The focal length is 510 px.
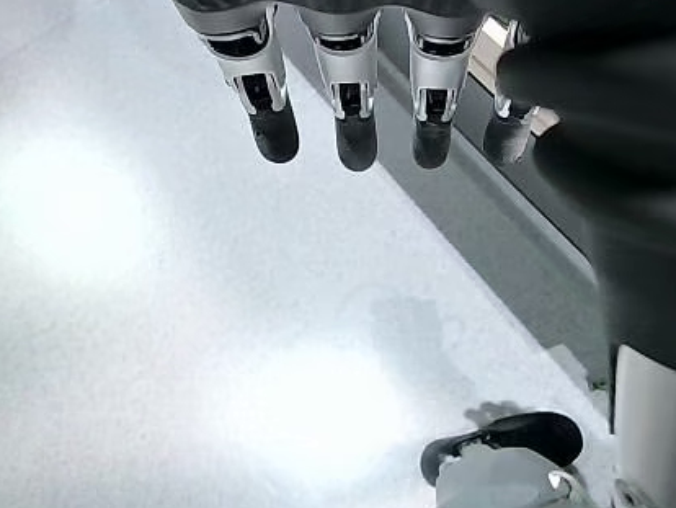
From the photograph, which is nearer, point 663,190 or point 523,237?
point 663,190

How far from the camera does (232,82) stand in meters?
0.15

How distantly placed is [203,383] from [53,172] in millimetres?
381

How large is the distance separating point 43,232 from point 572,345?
2.300ft

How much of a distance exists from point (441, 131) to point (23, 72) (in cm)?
87.1

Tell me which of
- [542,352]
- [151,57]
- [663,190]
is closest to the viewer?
[663,190]

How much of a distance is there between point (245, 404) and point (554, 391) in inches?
14.29

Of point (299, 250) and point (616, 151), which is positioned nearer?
point (616, 151)

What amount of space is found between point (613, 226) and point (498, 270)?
591mm

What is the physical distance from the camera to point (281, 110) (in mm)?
161

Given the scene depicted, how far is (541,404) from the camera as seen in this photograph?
0.57 m

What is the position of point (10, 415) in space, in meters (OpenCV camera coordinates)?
(-0.388, 0.195, 0.662)

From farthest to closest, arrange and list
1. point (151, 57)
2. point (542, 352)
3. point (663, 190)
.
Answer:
point (151, 57) → point (542, 352) → point (663, 190)

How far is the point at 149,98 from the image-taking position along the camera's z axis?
79.5 cm

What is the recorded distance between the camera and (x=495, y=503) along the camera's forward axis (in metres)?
0.26

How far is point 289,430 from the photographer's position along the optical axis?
1.989 feet

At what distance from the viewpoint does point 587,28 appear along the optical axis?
55 mm

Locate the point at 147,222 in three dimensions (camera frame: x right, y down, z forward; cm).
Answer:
(-24.9, -4.0, 72.4)

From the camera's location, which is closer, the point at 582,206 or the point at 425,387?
the point at 582,206

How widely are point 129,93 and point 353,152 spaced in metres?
0.72

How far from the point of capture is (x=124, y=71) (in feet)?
2.69

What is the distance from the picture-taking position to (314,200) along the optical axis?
69.8cm

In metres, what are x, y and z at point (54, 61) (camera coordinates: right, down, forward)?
(-0.423, -0.290, 0.852)
